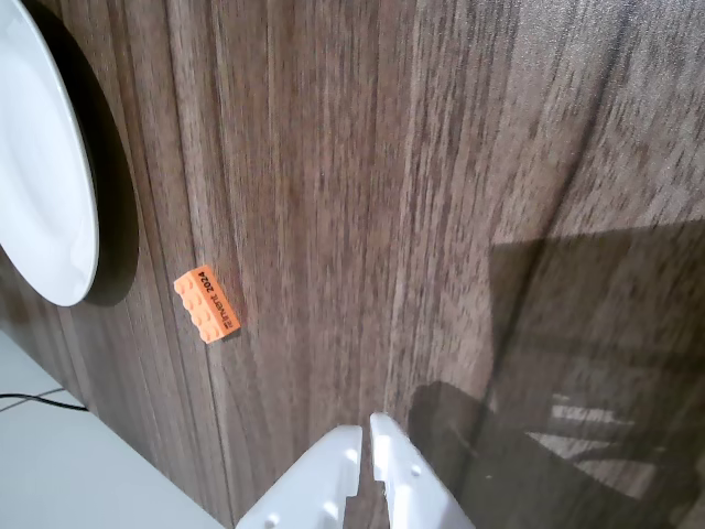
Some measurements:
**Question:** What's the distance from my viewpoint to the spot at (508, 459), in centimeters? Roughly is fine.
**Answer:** 12

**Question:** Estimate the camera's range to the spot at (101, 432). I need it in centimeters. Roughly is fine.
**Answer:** 41

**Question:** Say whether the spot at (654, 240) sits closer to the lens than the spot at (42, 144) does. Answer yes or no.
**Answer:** Yes

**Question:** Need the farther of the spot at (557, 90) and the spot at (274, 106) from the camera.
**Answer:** spot at (274, 106)

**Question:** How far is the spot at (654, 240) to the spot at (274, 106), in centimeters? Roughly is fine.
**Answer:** 11

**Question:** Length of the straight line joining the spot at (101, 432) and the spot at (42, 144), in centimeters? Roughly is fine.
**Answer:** 30

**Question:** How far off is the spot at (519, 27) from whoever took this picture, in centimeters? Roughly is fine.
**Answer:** 9

